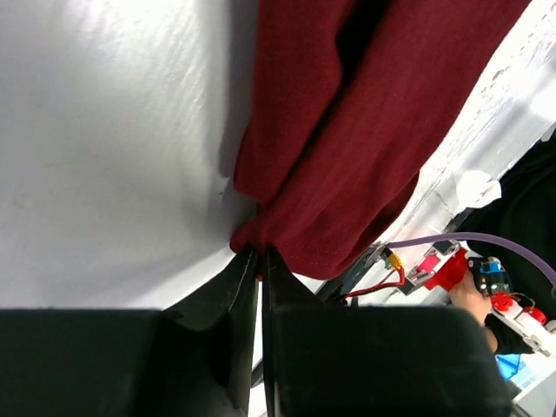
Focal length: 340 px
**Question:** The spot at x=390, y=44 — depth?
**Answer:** Roughly 10.5 centimeters

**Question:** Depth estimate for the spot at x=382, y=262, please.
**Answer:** Roughly 40.0 centimeters

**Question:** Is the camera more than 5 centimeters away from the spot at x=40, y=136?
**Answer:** Yes

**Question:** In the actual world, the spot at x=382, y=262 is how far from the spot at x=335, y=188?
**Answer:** Roughly 27.8 centimeters

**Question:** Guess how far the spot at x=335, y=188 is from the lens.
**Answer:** Roughly 15.0 centimeters

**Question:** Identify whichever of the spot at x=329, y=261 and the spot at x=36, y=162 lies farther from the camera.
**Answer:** The spot at x=329, y=261

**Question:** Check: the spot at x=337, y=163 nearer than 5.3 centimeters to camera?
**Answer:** No

